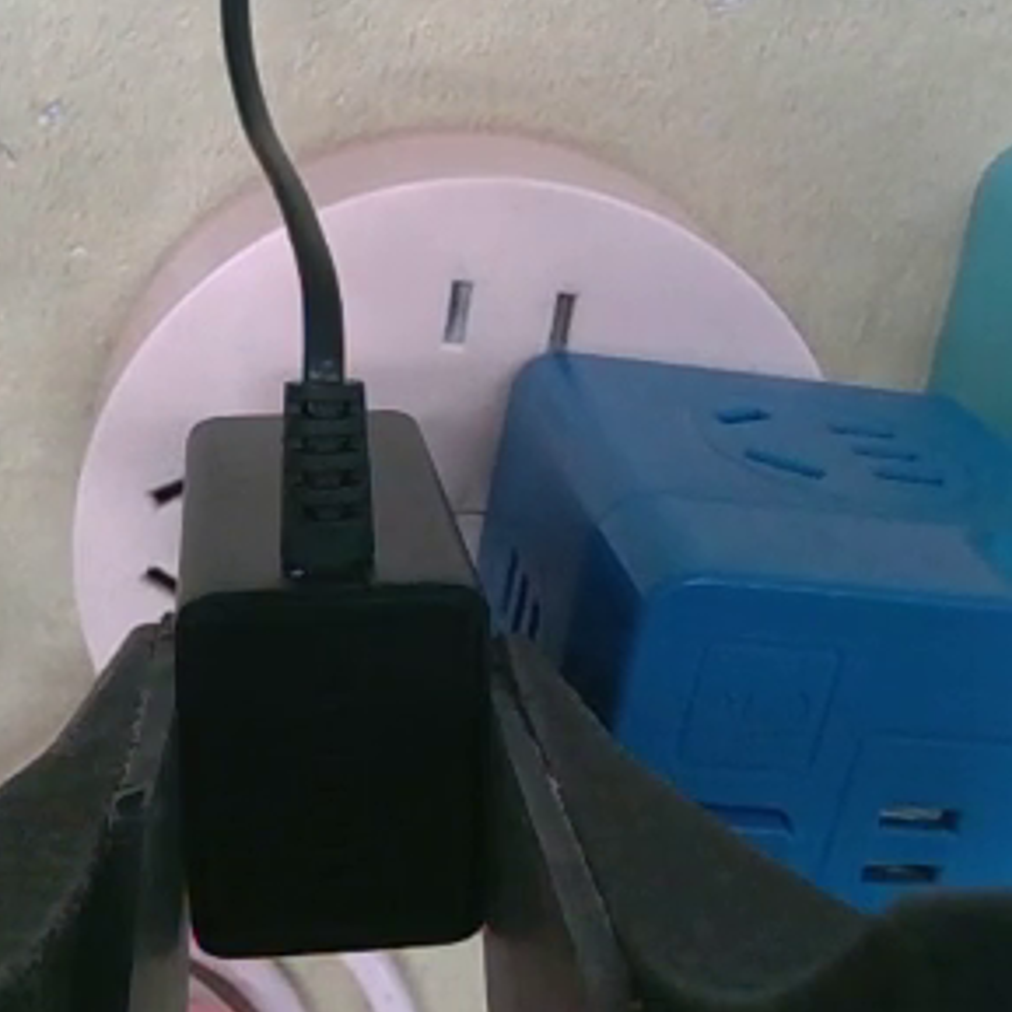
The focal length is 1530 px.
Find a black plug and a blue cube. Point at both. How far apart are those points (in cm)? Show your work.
Black plug: at (334, 716), depth ~ 12.6 cm
Blue cube: at (838, 611), depth ~ 14.2 cm
Gap in the image plane ~ 4.7 cm
Depth gap = 14.2 - 12.6 = 1.6 cm
Straight-line distance = sqrt(gap in the image plane**2 + depth gap**2) = sqrt(4.7**2 + 1.6**2) = 5.0 cm
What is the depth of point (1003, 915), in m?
0.042
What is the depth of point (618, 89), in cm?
20.2
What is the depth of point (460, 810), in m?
0.129
